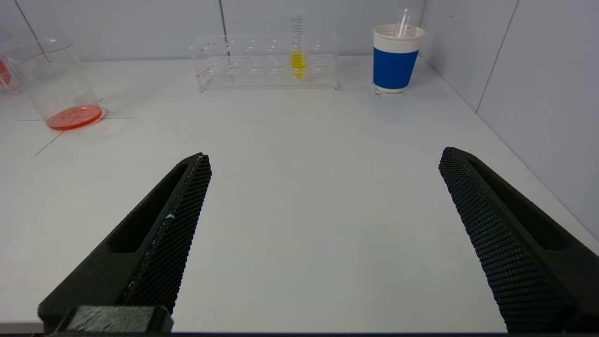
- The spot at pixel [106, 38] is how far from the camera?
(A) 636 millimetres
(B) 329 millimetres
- (A) 636 millimetres
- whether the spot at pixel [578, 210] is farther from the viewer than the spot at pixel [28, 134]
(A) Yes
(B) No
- (B) No
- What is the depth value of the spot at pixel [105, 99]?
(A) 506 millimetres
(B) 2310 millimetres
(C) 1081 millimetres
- (A) 506 millimetres
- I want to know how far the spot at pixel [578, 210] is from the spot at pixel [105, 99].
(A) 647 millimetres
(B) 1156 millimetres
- (A) 647 millimetres
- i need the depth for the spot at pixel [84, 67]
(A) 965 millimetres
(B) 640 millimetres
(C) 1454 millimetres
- (B) 640 millimetres
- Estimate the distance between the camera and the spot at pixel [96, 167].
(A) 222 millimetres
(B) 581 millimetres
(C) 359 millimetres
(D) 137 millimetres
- (C) 359 millimetres
